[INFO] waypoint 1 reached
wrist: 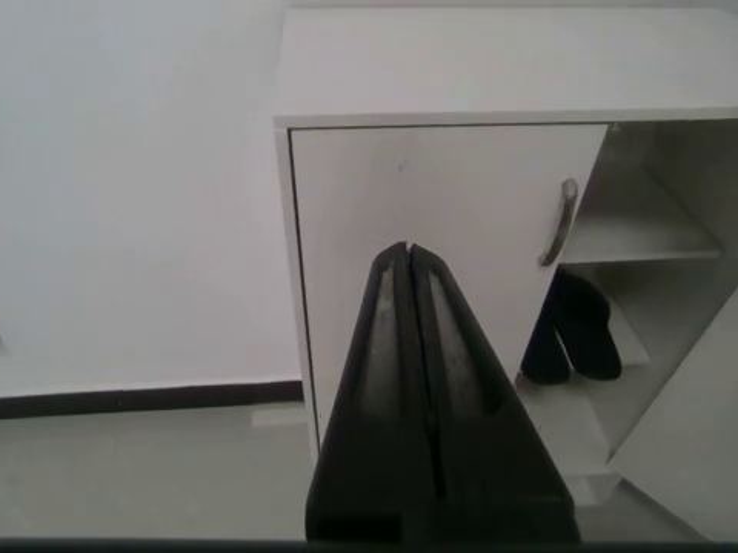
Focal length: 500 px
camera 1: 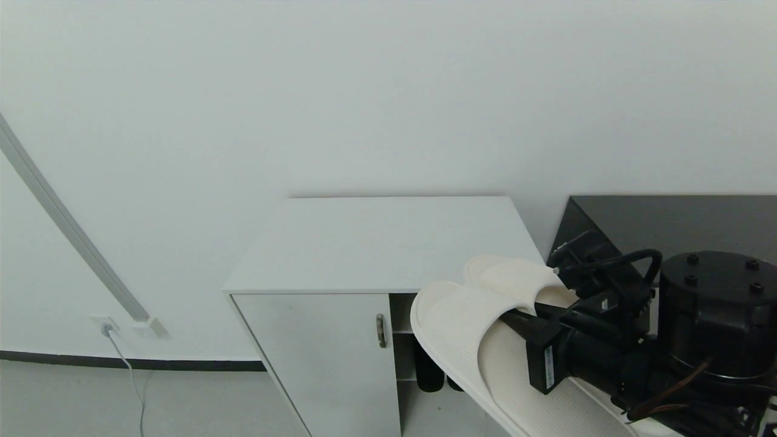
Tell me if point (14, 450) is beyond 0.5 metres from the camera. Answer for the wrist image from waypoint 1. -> yes
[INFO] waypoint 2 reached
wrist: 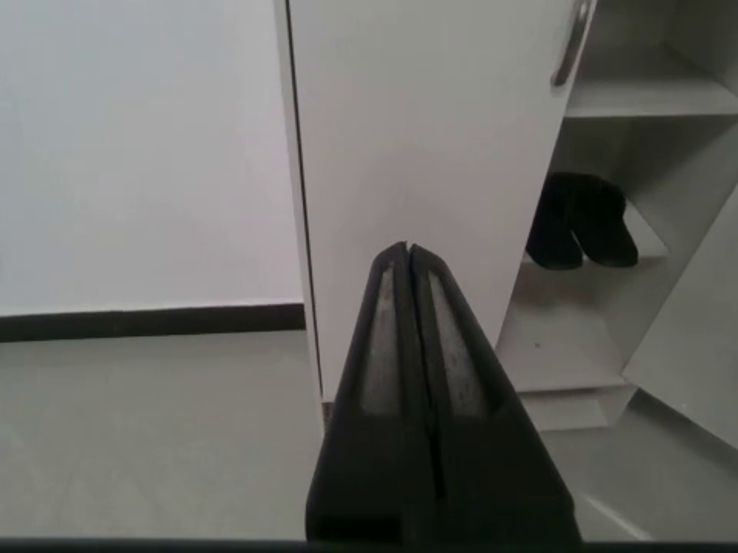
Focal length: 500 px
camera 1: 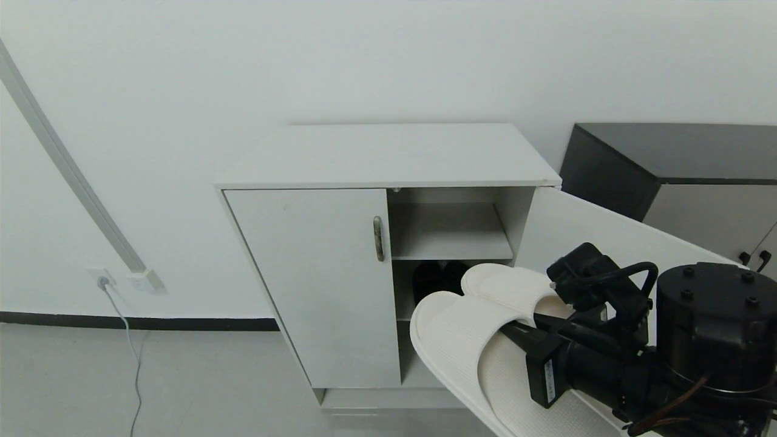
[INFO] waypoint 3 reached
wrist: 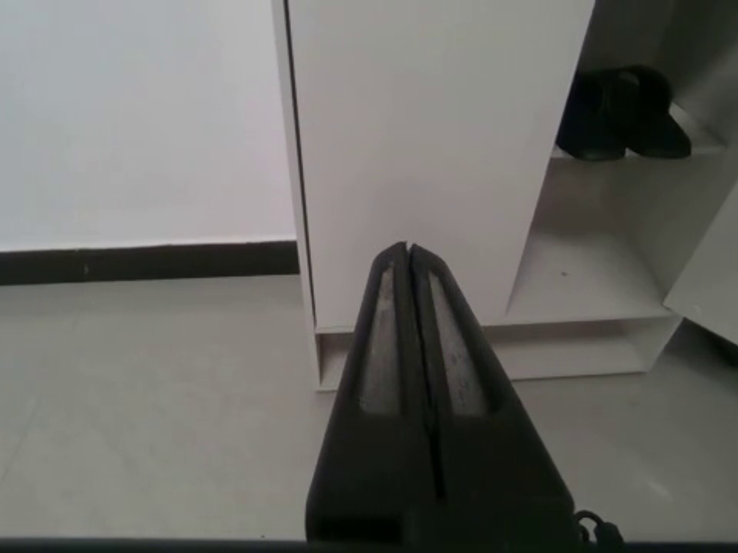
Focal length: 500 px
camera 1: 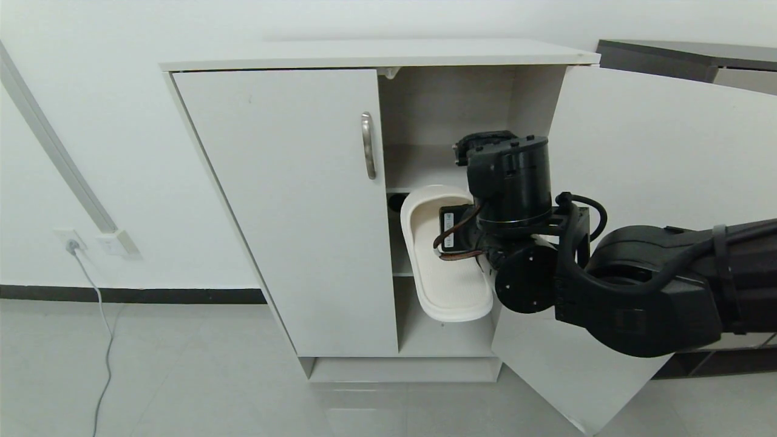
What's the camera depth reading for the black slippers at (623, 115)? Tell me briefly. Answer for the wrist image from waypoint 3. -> I'd estimate 0.600 metres.
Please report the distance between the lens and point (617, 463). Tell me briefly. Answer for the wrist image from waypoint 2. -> Roughly 0.859 metres from the viewpoint.
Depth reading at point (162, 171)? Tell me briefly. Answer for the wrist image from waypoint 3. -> About 0.764 metres.
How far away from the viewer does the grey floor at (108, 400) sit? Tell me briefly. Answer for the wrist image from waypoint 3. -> Depth: 0.724 metres.
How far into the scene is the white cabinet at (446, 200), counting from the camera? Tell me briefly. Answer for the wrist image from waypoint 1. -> Close to 0.406 metres.
